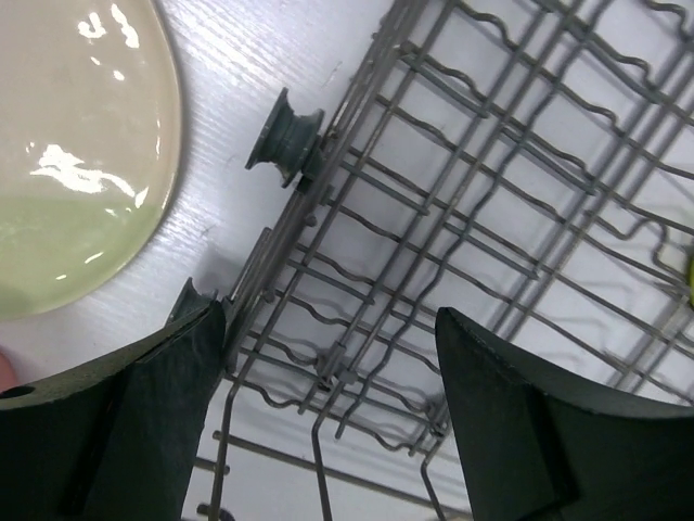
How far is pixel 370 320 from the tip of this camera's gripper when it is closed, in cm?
11.0

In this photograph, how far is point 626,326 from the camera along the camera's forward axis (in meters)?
0.290

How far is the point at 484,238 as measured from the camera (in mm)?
251

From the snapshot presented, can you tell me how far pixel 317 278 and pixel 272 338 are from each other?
45mm

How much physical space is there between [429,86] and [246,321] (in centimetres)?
16.1

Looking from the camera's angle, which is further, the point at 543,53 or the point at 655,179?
the point at 655,179

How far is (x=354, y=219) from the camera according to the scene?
9.22 inches

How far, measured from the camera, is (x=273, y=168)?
0.716 ft

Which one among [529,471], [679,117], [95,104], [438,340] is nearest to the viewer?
[529,471]

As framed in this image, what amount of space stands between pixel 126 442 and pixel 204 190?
0.152 meters

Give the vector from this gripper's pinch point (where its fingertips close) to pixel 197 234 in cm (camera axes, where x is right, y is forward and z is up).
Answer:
(-7.2, 7.4, 3.3)

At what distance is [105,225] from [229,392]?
0.389 feet

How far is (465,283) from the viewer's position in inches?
10.18

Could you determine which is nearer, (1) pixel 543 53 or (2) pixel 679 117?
(1) pixel 543 53

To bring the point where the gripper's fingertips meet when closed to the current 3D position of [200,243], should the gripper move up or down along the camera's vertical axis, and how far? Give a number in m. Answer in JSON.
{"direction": "up", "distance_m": 0.028}

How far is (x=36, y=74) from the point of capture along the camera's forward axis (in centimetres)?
18.4

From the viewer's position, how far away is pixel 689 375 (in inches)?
12.38

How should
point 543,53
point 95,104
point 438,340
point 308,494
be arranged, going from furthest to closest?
1. point 308,494
2. point 543,53
3. point 95,104
4. point 438,340

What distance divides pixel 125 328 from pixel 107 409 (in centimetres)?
17.3

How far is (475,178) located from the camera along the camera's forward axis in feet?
0.782

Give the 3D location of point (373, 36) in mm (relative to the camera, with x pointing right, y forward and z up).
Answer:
(14, 205, 110)

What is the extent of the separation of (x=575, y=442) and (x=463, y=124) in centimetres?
19.7

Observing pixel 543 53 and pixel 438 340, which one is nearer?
pixel 438 340

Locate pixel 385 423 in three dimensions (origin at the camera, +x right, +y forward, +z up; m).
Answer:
(0.027, 0.283, -0.107)

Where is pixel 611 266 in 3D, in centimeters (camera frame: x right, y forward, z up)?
(17.2, 27.2, -0.2)

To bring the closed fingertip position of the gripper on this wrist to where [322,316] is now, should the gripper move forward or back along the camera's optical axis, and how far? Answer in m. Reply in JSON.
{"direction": "forward", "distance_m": 0.099}

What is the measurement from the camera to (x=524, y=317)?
0.892 ft
